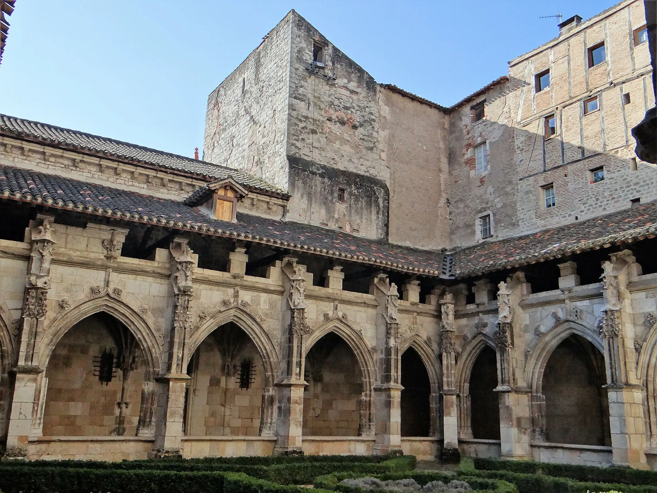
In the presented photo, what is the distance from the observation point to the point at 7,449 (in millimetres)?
13070

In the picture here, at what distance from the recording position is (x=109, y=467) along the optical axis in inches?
474

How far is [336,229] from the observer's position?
953 inches

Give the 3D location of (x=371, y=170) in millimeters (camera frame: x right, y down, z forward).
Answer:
(1760, -3131, 25938)

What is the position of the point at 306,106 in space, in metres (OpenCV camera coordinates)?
(-0.88, -5.51, 24.84)

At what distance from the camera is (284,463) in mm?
14945

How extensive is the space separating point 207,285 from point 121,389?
4.07 m

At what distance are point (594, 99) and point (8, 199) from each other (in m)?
18.9

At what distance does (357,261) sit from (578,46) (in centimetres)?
1228

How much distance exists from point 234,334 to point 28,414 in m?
7.06

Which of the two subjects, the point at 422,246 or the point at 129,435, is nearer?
the point at 129,435

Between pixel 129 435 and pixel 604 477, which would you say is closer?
pixel 604 477

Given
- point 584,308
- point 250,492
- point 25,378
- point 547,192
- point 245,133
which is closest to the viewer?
point 250,492

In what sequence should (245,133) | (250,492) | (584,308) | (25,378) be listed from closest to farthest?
(250,492), (25,378), (584,308), (245,133)

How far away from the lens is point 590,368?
1919cm

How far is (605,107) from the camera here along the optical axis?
858 inches

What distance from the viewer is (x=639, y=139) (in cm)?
556

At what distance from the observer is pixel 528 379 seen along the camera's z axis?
714 inches

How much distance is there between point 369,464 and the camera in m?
15.1

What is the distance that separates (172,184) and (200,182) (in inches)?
38.2

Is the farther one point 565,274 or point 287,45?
point 287,45

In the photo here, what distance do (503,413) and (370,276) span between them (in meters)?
5.74

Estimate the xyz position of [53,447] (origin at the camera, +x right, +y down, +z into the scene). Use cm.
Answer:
(-612, 447, 1405)
